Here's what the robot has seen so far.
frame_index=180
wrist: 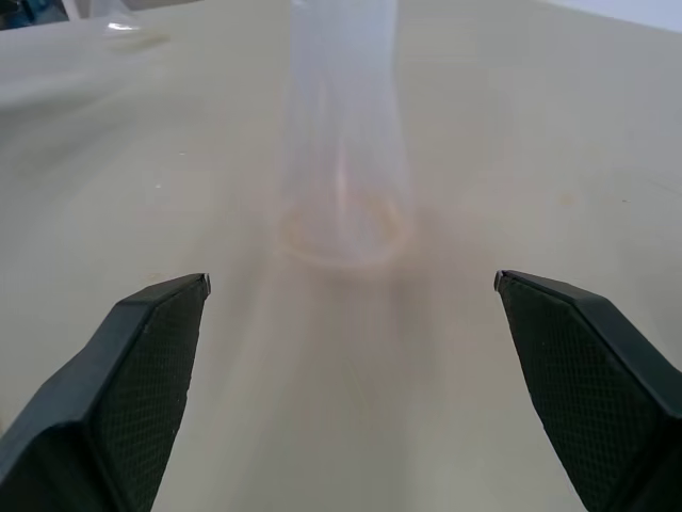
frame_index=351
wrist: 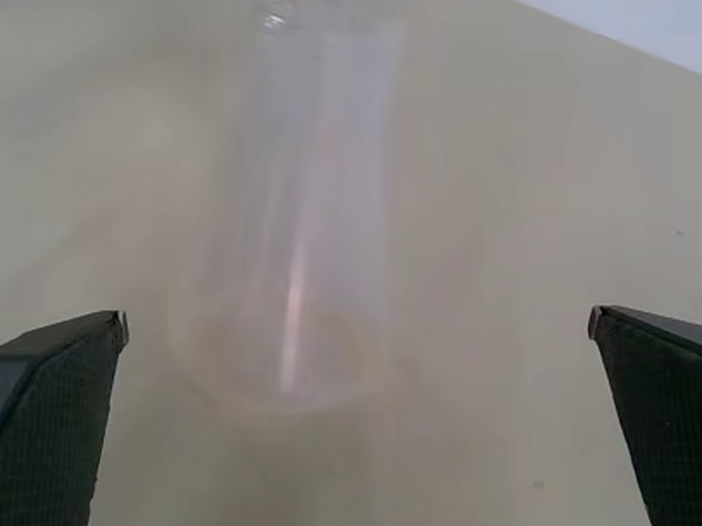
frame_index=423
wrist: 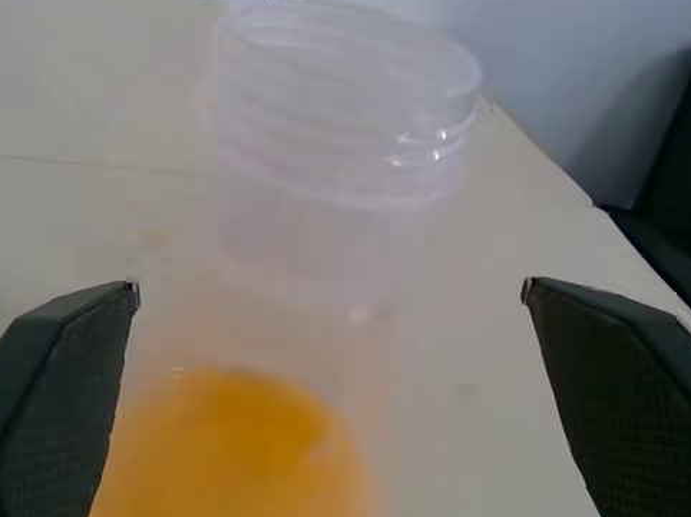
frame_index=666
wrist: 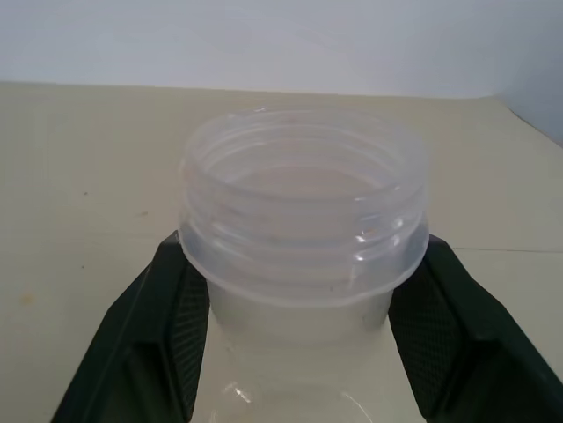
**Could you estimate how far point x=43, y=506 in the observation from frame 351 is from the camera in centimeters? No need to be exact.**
7

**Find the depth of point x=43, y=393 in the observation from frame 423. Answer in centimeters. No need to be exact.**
6

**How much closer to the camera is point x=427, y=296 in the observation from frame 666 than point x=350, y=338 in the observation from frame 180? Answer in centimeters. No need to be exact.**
11

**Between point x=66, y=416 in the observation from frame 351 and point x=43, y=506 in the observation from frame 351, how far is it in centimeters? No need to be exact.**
1

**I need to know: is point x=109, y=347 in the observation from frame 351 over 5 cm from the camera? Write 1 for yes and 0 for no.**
1

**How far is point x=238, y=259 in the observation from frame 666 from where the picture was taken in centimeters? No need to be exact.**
7

